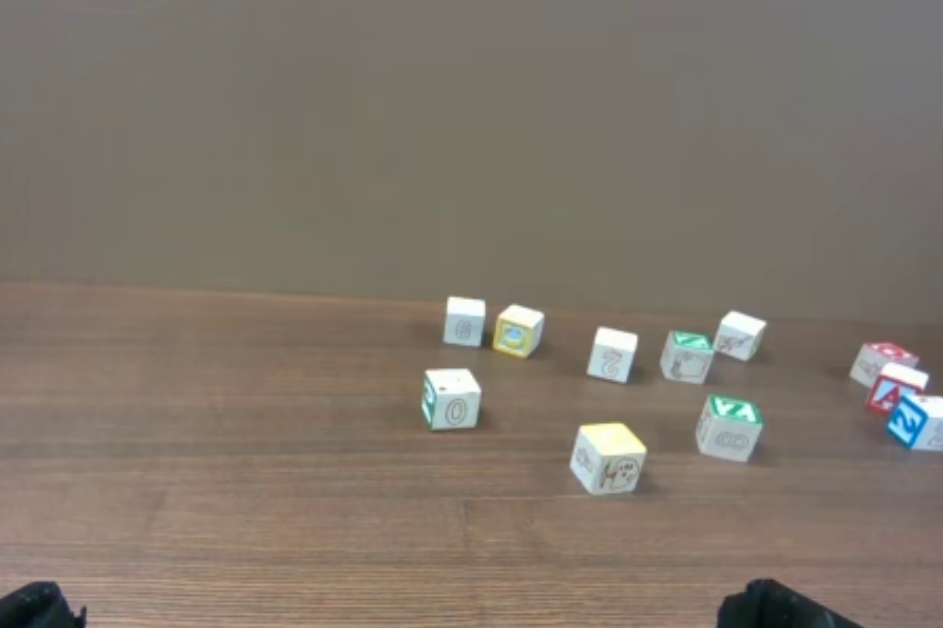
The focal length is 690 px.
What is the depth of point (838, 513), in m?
0.410
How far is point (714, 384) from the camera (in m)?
0.540
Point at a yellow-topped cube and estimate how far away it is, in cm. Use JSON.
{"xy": [610, 454], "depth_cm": 39.1}
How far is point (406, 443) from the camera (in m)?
0.433
